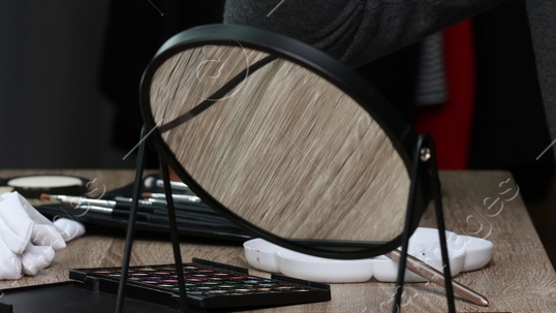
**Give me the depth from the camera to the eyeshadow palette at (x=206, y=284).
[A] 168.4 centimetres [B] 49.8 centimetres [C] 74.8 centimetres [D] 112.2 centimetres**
D

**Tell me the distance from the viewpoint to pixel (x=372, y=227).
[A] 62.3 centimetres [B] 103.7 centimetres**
B

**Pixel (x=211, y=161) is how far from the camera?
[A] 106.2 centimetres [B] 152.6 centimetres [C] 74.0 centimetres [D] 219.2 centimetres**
A

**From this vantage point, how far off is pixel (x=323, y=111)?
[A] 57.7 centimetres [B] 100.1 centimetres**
B

